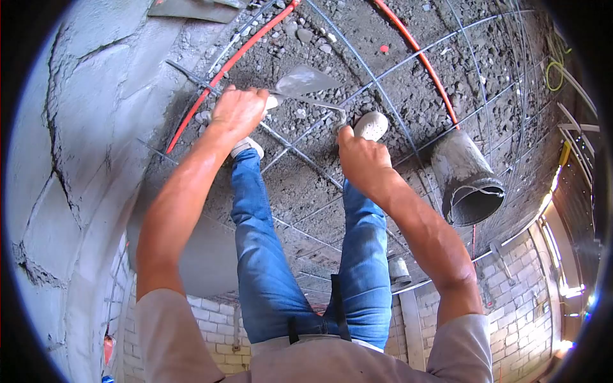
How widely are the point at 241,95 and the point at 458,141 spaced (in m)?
0.849

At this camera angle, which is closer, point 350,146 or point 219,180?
point 350,146

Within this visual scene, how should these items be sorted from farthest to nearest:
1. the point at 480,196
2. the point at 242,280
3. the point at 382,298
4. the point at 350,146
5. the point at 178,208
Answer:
the point at 480,196 → the point at 242,280 → the point at 382,298 → the point at 350,146 → the point at 178,208

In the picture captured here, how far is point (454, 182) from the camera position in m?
0.597

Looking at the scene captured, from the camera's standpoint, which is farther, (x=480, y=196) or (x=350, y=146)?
(x=480, y=196)

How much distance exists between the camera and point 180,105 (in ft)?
1.941

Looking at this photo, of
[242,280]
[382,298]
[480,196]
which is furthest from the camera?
[480,196]

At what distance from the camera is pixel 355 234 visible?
0.544m

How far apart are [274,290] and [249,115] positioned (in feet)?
1.344

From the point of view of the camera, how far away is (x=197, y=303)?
273.0 centimetres

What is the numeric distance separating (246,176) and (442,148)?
2.719 feet

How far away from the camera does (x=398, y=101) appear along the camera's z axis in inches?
25.45

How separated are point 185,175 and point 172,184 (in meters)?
0.025

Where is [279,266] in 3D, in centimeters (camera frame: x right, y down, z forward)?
(-7.7, 19.5, 51.9)

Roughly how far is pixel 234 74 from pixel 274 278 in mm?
666

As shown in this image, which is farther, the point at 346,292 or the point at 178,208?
the point at 346,292

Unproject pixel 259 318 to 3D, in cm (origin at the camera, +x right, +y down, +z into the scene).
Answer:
(-12.1, 30.4, 41.1)

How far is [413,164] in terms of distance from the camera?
93.2 centimetres

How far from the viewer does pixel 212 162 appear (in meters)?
0.273

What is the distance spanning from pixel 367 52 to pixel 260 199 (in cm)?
62.8

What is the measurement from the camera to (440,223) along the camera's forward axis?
24.5cm

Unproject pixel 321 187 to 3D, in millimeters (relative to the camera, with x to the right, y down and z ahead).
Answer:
(74, -43, 1022)

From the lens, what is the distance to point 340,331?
0.384m
